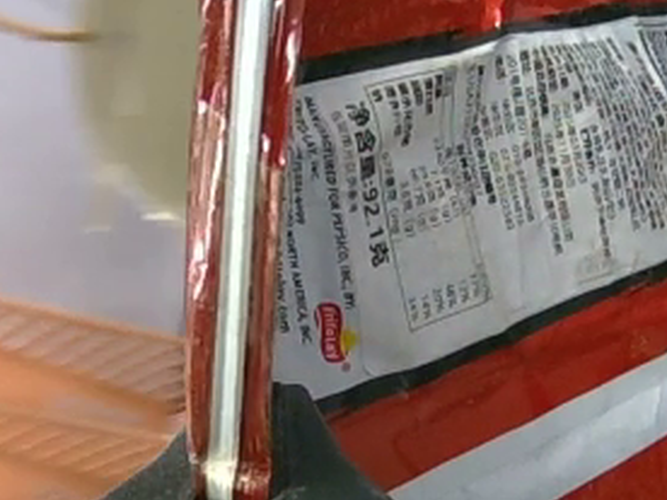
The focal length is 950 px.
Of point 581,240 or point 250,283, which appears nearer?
point 250,283

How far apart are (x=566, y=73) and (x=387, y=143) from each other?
60mm

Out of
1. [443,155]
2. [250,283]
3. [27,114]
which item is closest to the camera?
[250,283]

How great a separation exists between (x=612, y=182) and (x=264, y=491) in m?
0.14

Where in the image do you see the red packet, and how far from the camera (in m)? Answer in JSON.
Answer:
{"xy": [496, 264], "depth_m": 0.185}

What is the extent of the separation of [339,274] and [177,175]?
306 mm

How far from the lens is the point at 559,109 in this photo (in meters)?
0.20

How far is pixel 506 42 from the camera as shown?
195 mm

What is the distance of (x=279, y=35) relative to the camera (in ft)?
0.36

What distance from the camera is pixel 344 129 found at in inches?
6.28

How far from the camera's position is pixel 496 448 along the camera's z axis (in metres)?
0.17

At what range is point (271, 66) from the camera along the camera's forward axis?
11.0cm

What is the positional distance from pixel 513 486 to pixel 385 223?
5.6 centimetres

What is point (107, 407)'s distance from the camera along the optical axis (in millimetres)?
807

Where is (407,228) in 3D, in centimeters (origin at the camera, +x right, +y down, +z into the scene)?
(1.3, -0.4, 17.0)

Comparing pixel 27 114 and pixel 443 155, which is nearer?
pixel 443 155

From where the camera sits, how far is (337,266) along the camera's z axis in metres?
0.15

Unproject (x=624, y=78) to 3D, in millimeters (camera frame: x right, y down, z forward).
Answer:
(66, -39, 220)
